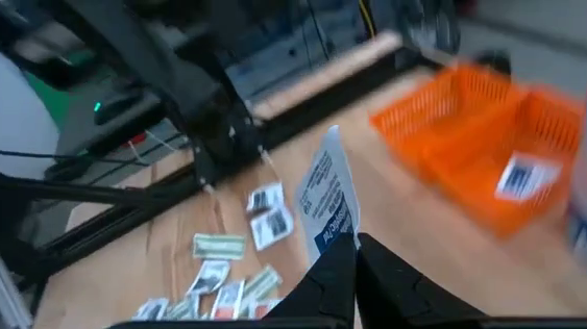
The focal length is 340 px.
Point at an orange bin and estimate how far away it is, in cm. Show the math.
Location: (533, 129)
Endpoints: (491, 117), (543, 211)
Apparent size = sqrt((543 - 491)**2 + (211 - 117)**2) = 107 px
Physical size ~ 11.5 cm
Distance from the camera = focal length * physical size / apparent size = 340 * 11.5 / 107 = 36.5 cm
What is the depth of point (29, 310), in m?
0.510
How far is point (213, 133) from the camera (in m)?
0.530
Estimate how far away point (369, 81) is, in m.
0.596
